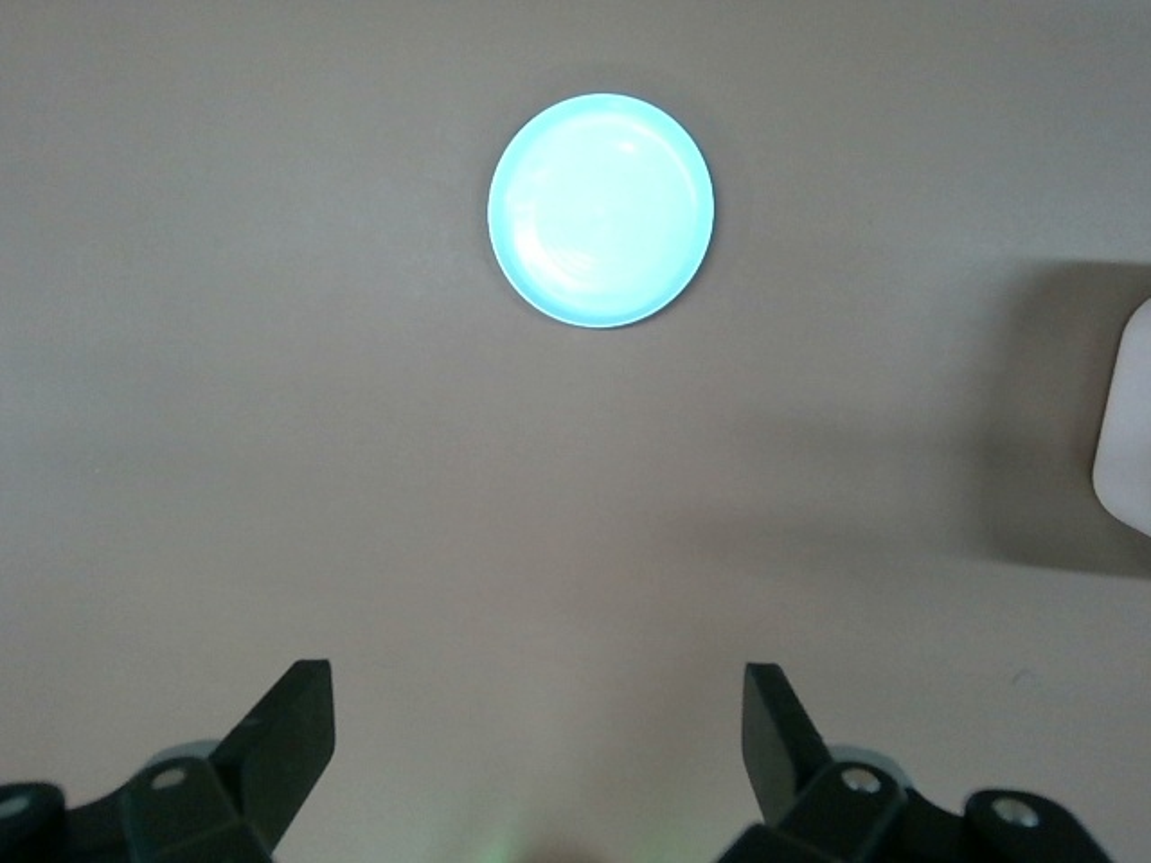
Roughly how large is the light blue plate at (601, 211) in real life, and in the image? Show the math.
True size ≈ 18.7 cm
Edges: (601, 94), (601, 328)
Size in the image = 328 − 94 = 234 px
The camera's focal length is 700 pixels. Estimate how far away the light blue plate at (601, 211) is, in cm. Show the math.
Depth = focal length × true size ÷ size in the image = 700 × 18.7 ÷ 234 = 55.9 cm
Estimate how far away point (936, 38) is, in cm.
54.1
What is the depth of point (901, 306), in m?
0.576
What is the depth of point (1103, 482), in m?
0.557
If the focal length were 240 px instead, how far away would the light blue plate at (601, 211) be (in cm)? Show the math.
Depth = focal length × true size ÷ size in the image = 240 × 18.7 ÷ 234 = 19.2 cm
